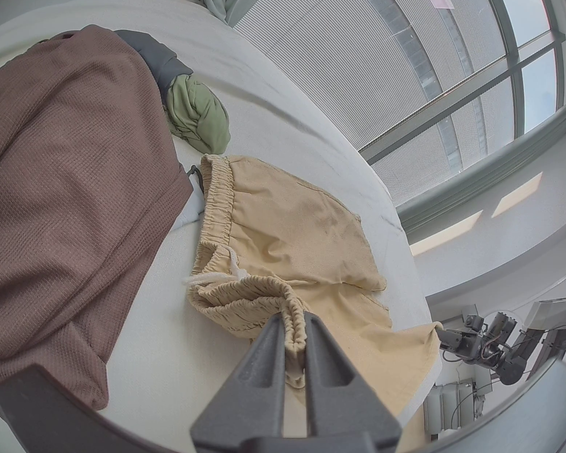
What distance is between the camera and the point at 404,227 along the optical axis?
183.4 centimetres

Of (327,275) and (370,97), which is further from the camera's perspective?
(370,97)

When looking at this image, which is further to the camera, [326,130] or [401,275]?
[326,130]

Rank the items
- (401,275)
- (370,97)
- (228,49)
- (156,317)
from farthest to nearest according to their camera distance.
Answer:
(370,97) > (401,275) > (228,49) > (156,317)

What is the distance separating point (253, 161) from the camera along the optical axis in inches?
10.23

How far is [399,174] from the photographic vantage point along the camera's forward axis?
1.465 metres

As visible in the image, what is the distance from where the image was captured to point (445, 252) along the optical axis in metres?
1.578

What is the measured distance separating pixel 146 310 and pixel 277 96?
620 mm

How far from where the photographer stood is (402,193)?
5.359 feet

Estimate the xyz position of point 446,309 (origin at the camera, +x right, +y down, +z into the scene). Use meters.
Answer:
(1.966, 1.041, 1.723)

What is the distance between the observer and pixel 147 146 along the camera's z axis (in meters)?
0.147

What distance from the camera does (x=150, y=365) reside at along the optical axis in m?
0.111

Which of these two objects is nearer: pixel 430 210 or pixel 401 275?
pixel 401 275

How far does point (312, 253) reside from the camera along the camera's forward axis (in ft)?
0.863

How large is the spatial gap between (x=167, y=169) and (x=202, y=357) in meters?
0.177

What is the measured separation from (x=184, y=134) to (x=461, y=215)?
241.0 cm

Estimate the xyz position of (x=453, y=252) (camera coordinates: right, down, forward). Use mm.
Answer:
(1754, 293, 1512)

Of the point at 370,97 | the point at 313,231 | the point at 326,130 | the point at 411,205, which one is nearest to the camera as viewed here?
the point at 313,231

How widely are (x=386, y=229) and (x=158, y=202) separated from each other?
865 mm

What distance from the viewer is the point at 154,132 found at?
0.511 ft

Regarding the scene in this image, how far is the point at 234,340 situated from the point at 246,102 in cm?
45.0

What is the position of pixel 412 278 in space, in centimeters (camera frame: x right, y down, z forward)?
(64.5, 26.6, 81.3)

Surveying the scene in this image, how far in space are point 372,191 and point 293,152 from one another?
0.664 m
